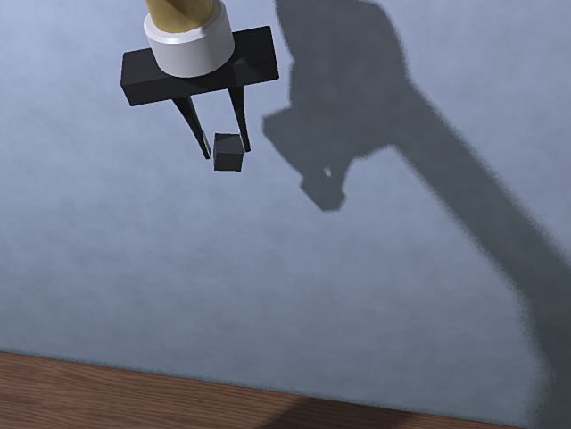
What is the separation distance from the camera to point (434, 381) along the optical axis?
1.060m

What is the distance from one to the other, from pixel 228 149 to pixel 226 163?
0.054ft

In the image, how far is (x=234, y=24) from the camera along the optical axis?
2.029 feet

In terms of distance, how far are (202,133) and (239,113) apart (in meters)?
0.053

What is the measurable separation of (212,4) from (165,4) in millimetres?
45

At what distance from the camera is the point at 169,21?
1.458ft

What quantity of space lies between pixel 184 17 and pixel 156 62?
71mm

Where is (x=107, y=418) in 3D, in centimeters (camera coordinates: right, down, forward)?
(-16.5, 18.8, 52.1)

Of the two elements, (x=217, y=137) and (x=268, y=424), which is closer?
(x=268, y=424)

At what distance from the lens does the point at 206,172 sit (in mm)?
782

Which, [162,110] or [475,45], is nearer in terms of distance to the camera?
[475,45]

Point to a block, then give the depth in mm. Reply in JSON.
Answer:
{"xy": [227, 152], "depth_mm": 583}

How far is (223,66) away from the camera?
0.486 meters

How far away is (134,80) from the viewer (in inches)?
19.25

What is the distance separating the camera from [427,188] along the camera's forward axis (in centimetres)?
73.3

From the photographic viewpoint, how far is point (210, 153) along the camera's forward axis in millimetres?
596

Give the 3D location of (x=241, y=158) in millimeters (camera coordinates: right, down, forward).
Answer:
(-47, -59, 592)
